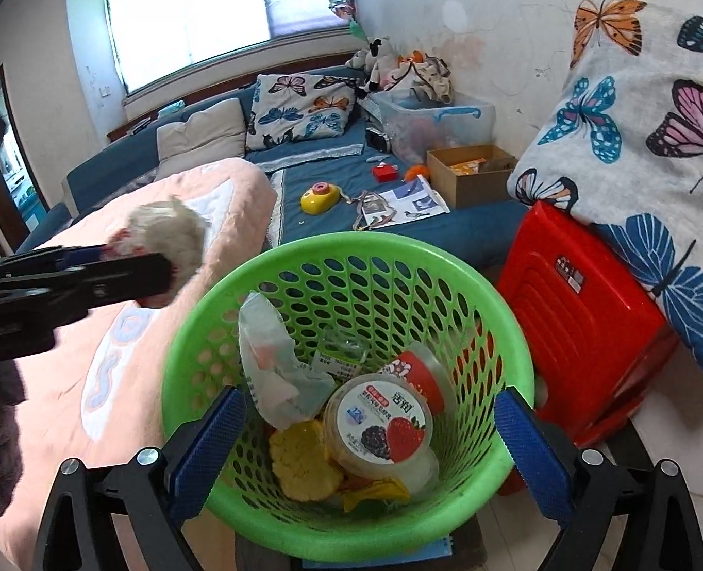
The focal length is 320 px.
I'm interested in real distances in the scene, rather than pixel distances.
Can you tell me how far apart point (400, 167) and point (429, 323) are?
902 millimetres

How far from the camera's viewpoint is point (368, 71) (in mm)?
1537

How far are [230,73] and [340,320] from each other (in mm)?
2546

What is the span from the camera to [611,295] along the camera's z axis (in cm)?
27.9

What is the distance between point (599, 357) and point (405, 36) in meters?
1.715

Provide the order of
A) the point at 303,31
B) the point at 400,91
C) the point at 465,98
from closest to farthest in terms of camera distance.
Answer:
the point at 465,98 → the point at 400,91 → the point at 303,31

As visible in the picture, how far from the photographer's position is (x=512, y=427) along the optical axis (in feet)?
0.292

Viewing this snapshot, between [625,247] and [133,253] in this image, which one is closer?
[133,253]

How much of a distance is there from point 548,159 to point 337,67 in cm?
168.7

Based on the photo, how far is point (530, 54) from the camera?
0.588 metres

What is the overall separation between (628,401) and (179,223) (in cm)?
71.7

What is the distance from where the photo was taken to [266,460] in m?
0.279

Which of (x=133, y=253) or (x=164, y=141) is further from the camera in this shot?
(x=164, y=141)

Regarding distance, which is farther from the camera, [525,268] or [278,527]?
[525,268]

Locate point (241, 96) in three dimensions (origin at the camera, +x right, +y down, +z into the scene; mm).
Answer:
(-677, -1147, 1593)

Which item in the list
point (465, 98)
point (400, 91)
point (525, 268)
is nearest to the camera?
point (525, 268)

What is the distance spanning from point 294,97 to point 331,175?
0.820m

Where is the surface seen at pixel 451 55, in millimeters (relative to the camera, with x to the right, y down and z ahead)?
(378, -928, 978)

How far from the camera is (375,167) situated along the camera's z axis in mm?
1065

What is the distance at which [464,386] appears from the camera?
0.919 ft

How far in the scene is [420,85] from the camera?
1.117 m

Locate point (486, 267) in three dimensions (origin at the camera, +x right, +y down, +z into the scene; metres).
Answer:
(0.357, -0.051, 0.788)

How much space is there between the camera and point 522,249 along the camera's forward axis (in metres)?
0.445
